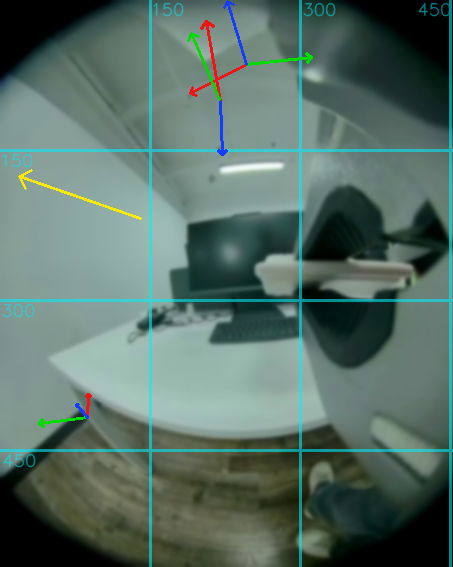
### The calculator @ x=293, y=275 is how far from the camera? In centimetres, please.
About 8.9cm.

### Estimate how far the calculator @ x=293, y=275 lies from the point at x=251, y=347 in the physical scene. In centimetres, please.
About 26.8cm, straight-line.

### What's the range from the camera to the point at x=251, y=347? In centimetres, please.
Close to 30.1cm.

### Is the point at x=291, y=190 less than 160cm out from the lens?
No.

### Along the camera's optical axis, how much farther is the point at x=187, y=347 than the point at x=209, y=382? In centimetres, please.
By about 13.0cm.

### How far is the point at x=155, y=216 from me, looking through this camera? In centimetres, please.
Depth: 177.3cm.

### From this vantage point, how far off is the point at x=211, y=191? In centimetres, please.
It's roughly 282.0cm from the lens.

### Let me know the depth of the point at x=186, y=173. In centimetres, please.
Approximately 215.9cm.

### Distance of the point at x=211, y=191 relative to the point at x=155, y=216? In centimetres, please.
173.7cm

